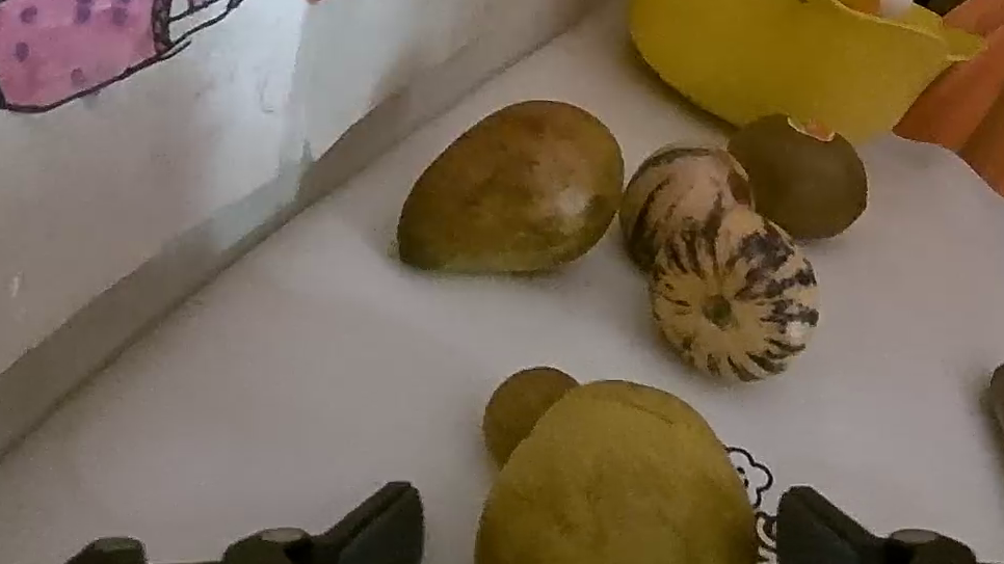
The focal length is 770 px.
Question: Who's closer to the camera, the yellow bowl or the brown-green mango at <512, 189>?
Answer: brown-green mango

Question: Who's closer to the camera, the large yellow-green mango at <614, 538> or the kiwi?
Answer: large yellow-green mango

Question: Would you mind estimating how wide the brown-green mango at <512, 189> is? Use m. Number only.
Answer: 0.063

